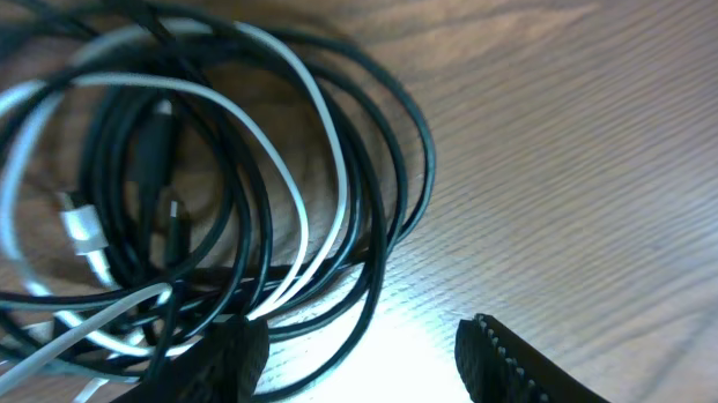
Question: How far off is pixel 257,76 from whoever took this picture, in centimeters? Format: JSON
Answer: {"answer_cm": 15.5}

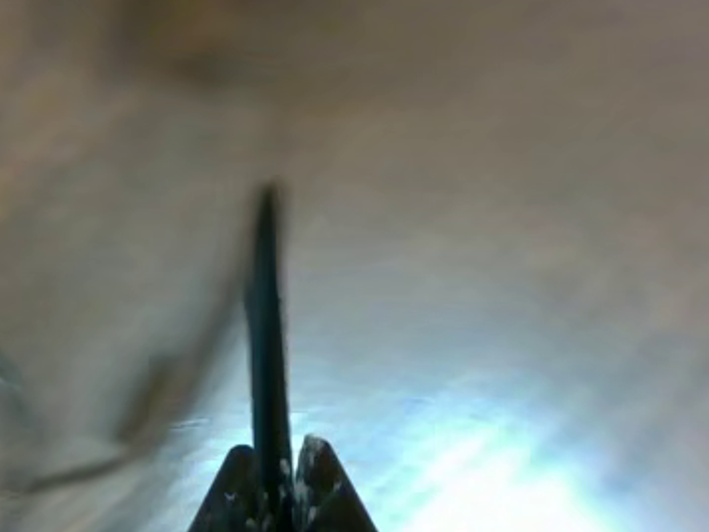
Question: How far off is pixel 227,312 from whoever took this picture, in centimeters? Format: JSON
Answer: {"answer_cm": 18.8}

